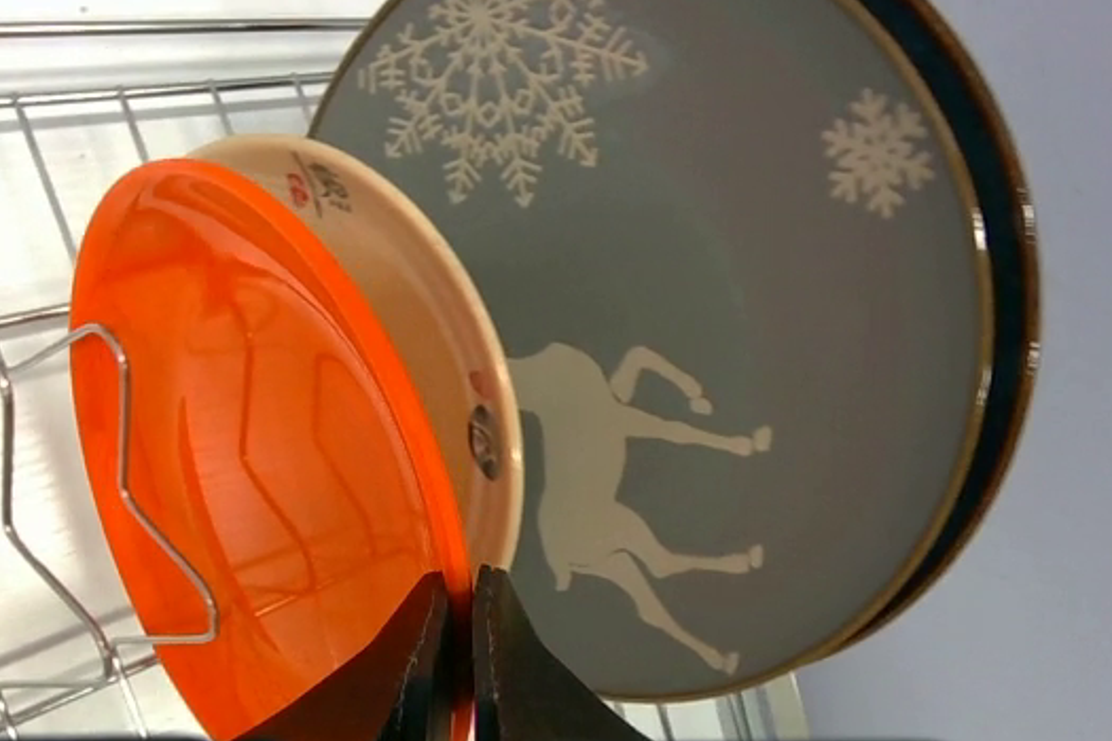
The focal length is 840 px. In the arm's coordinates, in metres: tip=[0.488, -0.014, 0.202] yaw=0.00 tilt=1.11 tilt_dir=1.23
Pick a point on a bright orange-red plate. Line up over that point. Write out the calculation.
Bright orange-red plate: pixel (261, 496)
Where the gripper would land: (376, 587)
Offset right in the image ≈ -0.017 m
Offset up in the image ≈ 0.022 m
Image right, in the arm's axes = (cos(yaw), sin(yaw)) = (cos(0.00), sin(0.00)) = (1.000, 0.000)
Image up, in the arm's axes = (-sin(yaw), cos(yaw)) = (0.000, 1.000)
Move = offset right × image right + offset up × image up = -0.017 × (1.000, 0.000) + 0.022 × (0.000, 1.000) = (-0.017, 0.022) m
Goal = tip + move = (0.488, -0.014) + (-0.017, 0.022) = (0.471, 0.008) m
Length of the move = √((-0.017)² + 0.022²) = 0.028 m
Lined up before moving (within 0.02 m)? 0.028 ≥ 0.02, so no
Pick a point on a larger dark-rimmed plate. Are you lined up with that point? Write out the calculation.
Larger dark-rimmed plate: pixel (1019, 324)
Where the gripper would land: (376, 587)
Offset right in the image ≈ 0.101 m
Offset up in the image ≈ 0.052 m
Image right, in the arm's axes = (cos(yaw), sin(yaw)) = (cos(0.00), sin(0.00)) = (1.000, 0.000)
Image up, in the arm's axes = (-sin(yaw), cos(yaw)) = (0.000, 1.000)
Move = offset right × image right + offset up × image up = 0.101 × (1.000, 0.000) + 0.052 × (0.000, 1.000) = (0.101, 0.052) m
Goal = tip + move = (0.488, -0.014) + (0.101, 0.052) = (0.589, 0.038) m
Length of the move = √(0.101² + 0.052²) = 0.114 m
Lined up (within 0.02 m)? 0.114 ≥ 0.02, so no
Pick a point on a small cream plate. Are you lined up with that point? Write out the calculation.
Small cream plate: pixel (460, 346)
Where the gripper would land: (376, 587)
Offset right in the image ≈ 0.018 m
Offset up in the image ≈ 0.055 m
Image right, in the arm's axes = (cos(yaw), sin(yaw)) = (cos(0.00), sin(0.00)) = (1.000, 0.000)
Image up, in the arm's axes = (-sin(yaw), cos(yaw)) = (0.000, 1.000)
Move = offset right × image right + offset up × image up = 0.018 × (1.000, 0.000) + 0.055 × (0.000, 1.000) = (0.018, 0.055) m
Goal = tip + move = (0.488, -0.014) + (0.018, 0.055) = (0.506, 0.041) m
Length of the move = √(0.018² + 0.055²) = 0.058 m
Lined up (within 0.02 m)? 0.058 ≥ 0.02, so no
